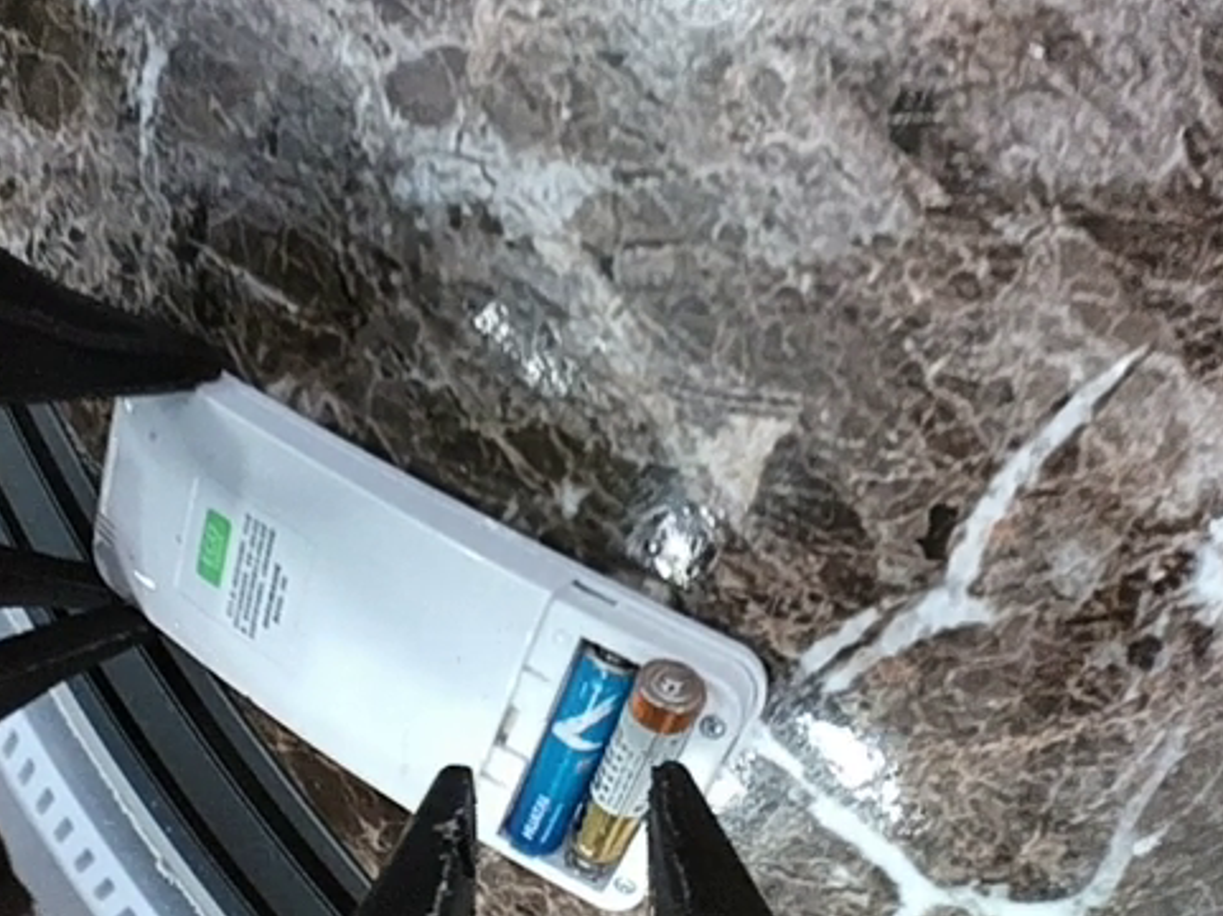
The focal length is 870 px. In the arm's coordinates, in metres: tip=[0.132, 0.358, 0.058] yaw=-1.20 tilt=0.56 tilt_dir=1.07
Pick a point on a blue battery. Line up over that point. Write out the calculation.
Blue battery: pixel (591, 706)
Going straight down, the gripper lands at: (637, 707)
Error right in the picture ≈ -0.008 m
Error up in the picture ≈ -0.002 m
Picture right, in the arm's axes = (cos(yaw), sin(yaw)) = (cos(-1.20), sin(-1.20)) = (0.362, -0.932)
Picture up, in the arm's axes = (-sin(yaw), cos(yaw)) = (0.932, 0.362)
Move = error right · picture right + error up · picture up = -0.008 · (0.362, -0.932) + (-0.002) · (0.932, 0.362) = (-0.005, 0.007) m
New position = tip + move = (0.132, 0.358) + (-0.005, 0.007) = (0.127, 0.365) m
Length of the move = √((-0.005)² + 0.007²) = 0.009 m
Already lined up (within 0.02 m)? 0.009 < 0.02, so yes
